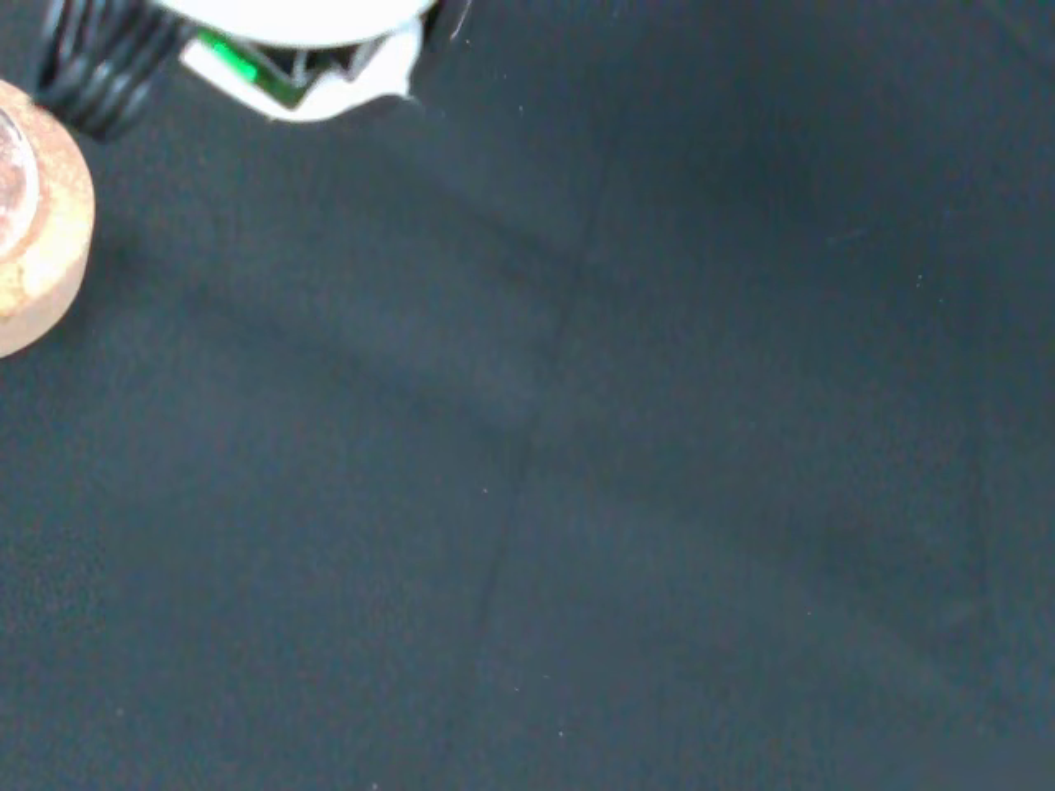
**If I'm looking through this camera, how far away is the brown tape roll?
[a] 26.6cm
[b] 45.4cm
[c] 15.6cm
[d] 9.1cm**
a

